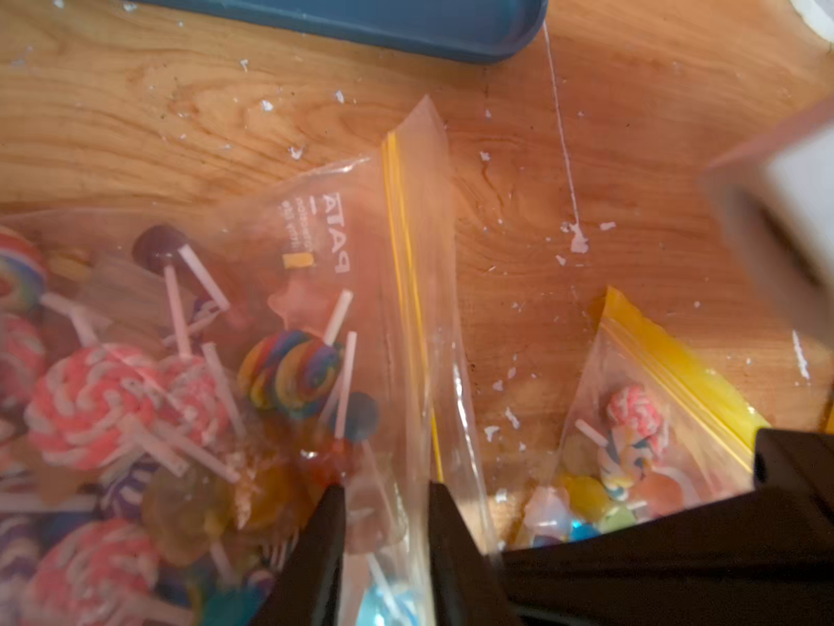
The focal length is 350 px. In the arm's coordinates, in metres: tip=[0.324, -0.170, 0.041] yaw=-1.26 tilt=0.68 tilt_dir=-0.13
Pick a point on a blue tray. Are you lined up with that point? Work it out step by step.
Blue tray: at (474, 31)
Going straight down, the gripper lands at: (370, 487)
Offset right in the image ≈ 0.050 m
Offset up in the image ≈ 0.167 m
Image right, in the arm's axes = (cos(yaw), sin(yaw)) = (cos(-1.26), sin(-1.26)) = (0.306, -0.952)
Image up, in the arm's axes = (-sin(yaw), cos(yaw)) = (0.952, 0.306)
Move = offset right × image right + offset up × image up = 0.050 × (0.306, -0.952) + 0.167 × (0.952, 0.306) = (0.174, 0.004) m
Goal = tip + move = (0.324, -0.170) + (0.174, 0.004) = (0.498, -0.166) m
Distance to move = √(0.174² + 0.004²) = 0.174 m
Lined up (within 0.02 m)? 0.174 ≥ 0.02, so no
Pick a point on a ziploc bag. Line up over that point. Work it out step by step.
Ziploc bag: at (109, 492)
Going straight down, the gripper lands at: (370, 487)
Offset right in the image ≈ -0.064 m
Offset up in the image ≈ 0.008 m
Image right, in the arm's axes = (cos(yaw), sin(yaw)) = (cos(-1.26), sin(-1.26)) = (0.306, -0.952)
Image up, in the arm's axes = (-sin(yaw), cos(yaw)) = (0.952, 0.306)
Move = offset right × image right + offset up × image up = -0.064 × (0.306, -0.952) + 0.008 × (0.952, 0.306) = (-0.012, 0.063) m
Goal = tip + move = (0.324, -0.170) + (-0.012, 0.063) = (0.312, -0.107) m
Distance to move = √((-0.012)² + 0.063²) = 0.064 m
Lined up before moving (within 0.02 m)? 0.064 ≥ 0.02, so no
